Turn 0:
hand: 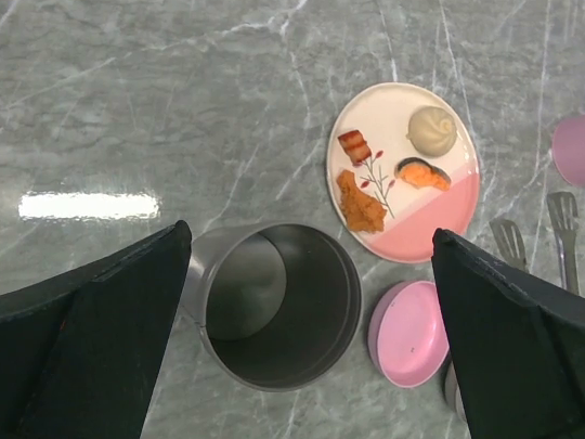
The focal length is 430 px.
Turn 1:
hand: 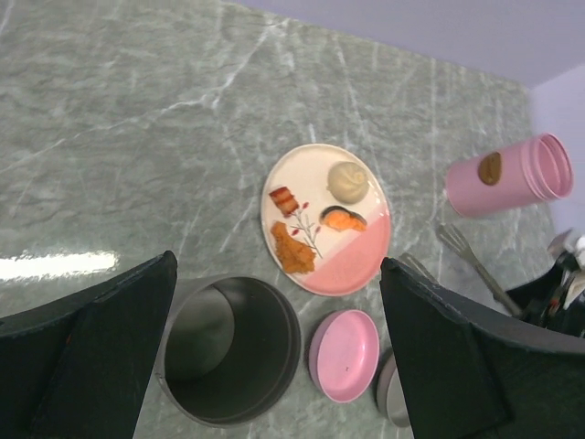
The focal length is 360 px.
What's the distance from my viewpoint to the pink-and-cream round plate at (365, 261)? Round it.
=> I'd say 0.51 m.
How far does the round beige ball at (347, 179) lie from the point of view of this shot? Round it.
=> Around 0.48 m.
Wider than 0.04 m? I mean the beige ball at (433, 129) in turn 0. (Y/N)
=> Y.
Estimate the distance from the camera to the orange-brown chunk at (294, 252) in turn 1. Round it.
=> The orange-brown chunk at (294, 252) in turn 1 sits about 0.42 m away.
